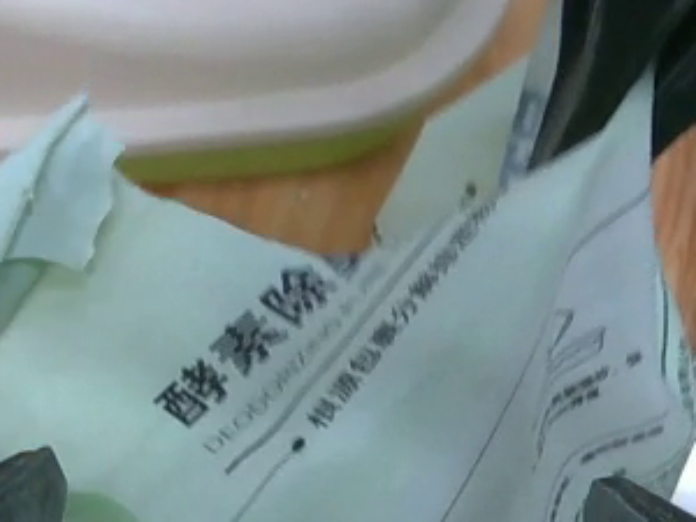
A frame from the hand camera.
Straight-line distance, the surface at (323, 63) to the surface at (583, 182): 12.8 cm.
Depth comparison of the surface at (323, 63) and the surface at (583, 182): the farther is the surface at (323, 63).
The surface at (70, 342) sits 15.2 cm from the camera.
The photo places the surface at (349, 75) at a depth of 27.0 cm.
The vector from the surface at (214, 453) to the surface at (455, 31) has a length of 17.0 cm.
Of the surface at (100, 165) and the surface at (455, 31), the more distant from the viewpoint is the surface at (455, 31).
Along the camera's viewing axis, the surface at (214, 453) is 14.5 cm out.
